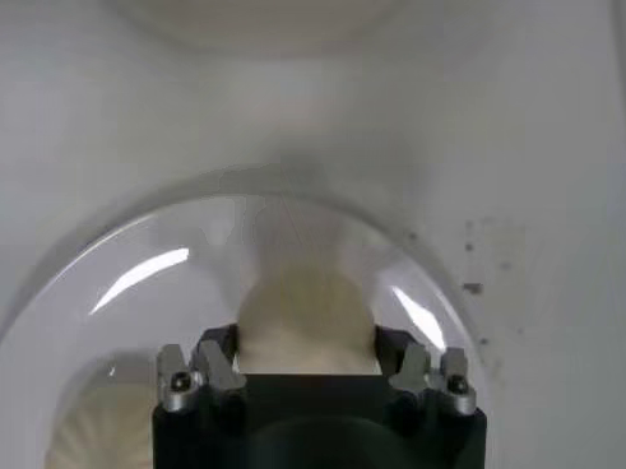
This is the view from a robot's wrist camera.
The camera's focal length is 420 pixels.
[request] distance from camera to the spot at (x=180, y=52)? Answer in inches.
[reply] Estimated at 11 inches.
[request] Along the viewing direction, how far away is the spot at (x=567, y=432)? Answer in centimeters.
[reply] It's about 32 centimeters away.
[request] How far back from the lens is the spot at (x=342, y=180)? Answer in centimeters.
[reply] It's roughly 30 centimeters from the lens.
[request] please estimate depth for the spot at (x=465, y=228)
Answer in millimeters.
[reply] Its depth is about 318 millimeters.
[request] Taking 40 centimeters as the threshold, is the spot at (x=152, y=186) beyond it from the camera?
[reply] No.
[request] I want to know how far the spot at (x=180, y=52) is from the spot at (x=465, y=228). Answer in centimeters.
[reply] About 24 centimeters.
